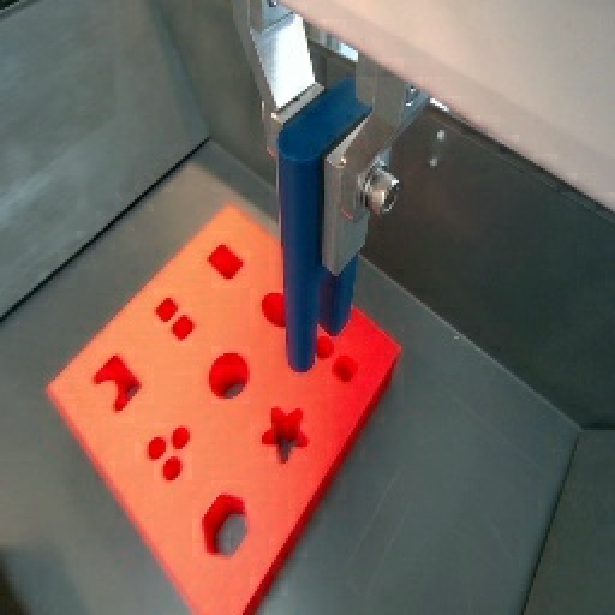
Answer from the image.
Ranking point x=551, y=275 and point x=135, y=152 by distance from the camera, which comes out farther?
Point x=135, y=152
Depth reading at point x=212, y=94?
Roughly 514 mm
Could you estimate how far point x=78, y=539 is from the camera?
Roughly 324 mm
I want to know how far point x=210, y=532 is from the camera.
Roughly 296 mm
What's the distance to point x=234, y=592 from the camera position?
Roughly 263 mm
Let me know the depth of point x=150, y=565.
Roughly 314 mm
